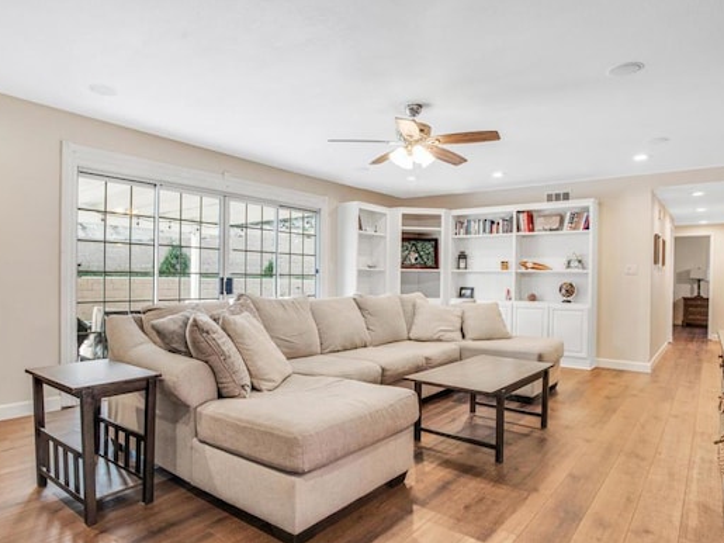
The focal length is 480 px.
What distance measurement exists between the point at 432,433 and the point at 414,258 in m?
4.17

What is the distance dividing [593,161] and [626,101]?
185 centimetres

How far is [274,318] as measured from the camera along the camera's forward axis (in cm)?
352

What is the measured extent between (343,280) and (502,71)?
384 cm

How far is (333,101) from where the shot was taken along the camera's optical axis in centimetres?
354

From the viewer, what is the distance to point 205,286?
16.2 feet

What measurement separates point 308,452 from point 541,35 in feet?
7.76

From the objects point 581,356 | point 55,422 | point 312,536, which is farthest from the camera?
point 581,356

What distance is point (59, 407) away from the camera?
12.5 feet

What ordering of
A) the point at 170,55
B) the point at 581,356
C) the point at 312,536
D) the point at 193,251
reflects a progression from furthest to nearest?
the point at 581,356 → the point at 193,251 → the point at 170,55 → the point at 312,536

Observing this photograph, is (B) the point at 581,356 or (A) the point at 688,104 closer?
(A) the point at 688,104

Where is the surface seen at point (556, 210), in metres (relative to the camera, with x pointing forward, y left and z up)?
(6.30, -2.56, 0.80)

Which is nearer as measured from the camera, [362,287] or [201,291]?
[201,291]

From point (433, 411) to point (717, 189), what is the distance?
4.66 meters

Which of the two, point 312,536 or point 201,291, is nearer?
point 312,536

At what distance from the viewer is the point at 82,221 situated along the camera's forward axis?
4006 mm

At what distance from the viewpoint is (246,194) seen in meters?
5.32

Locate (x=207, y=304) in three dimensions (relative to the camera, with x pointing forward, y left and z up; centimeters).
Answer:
(310, 101, -22)

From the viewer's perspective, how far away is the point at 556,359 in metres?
4.36

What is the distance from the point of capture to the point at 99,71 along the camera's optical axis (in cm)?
308

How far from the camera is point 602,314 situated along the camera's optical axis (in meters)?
6.01

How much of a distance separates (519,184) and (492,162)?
4.65 ft

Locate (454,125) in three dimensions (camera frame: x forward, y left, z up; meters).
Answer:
(4.03, -0.78, 1.22)
